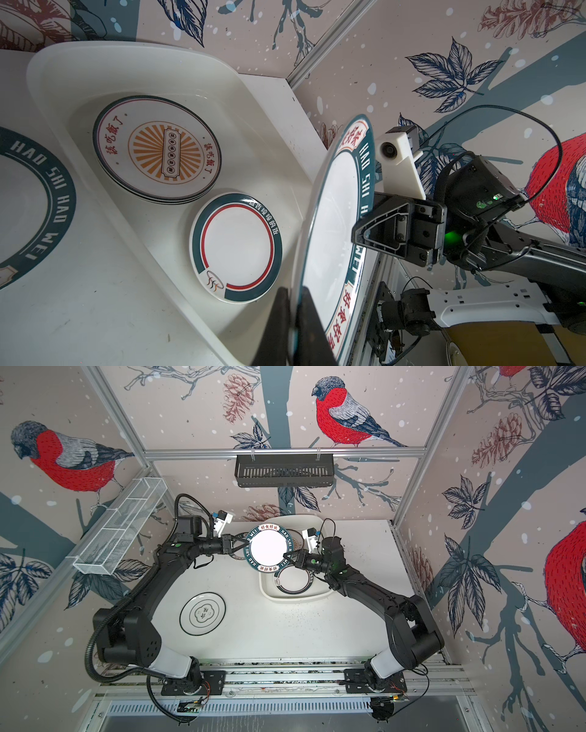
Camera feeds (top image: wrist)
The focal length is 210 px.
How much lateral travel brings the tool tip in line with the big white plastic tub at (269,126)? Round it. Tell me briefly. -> 4 centimeters to the left, roughly.
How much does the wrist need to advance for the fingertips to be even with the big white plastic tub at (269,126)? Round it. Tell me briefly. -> The big white plastic tub at (269,126): 40 centimeters.
